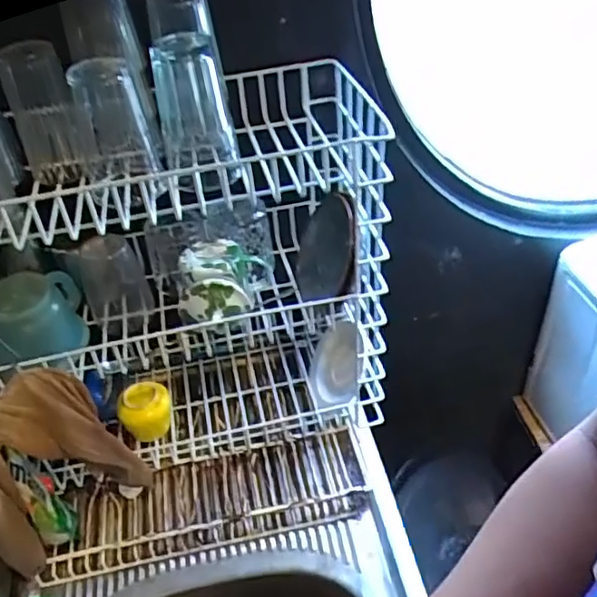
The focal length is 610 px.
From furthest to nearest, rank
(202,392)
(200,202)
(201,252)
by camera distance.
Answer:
(202,392) > (201,252) > (200,202)

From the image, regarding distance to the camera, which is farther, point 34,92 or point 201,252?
point 201,252

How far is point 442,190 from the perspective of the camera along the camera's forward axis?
889 mm

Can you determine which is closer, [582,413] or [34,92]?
[34,92]

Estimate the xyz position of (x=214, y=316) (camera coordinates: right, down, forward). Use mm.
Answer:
(-94, 20, 684)

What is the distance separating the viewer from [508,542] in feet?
1.262

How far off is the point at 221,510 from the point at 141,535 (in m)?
0.103

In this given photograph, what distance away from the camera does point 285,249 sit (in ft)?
2.798

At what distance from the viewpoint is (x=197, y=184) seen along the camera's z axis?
59.7cm

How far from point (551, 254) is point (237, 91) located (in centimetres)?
62.2

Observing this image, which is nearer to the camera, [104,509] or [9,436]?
[9,436]

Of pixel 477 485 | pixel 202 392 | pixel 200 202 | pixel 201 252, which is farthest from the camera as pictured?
pixel 477 485

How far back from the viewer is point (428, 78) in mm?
968

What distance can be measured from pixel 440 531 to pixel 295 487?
488mm

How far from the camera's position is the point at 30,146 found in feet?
2.197

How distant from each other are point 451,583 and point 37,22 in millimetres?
600

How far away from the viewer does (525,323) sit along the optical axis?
3.841ft

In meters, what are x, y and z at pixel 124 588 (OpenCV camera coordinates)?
(-0.207, 0.345, 0.722)

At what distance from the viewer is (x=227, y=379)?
0.959 meters

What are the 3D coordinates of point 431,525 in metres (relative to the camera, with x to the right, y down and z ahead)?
(0.249, 0.425, 1.146)

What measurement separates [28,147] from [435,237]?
0.580 m

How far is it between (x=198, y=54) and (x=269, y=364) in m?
0.499

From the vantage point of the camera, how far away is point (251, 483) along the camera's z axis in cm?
80.6
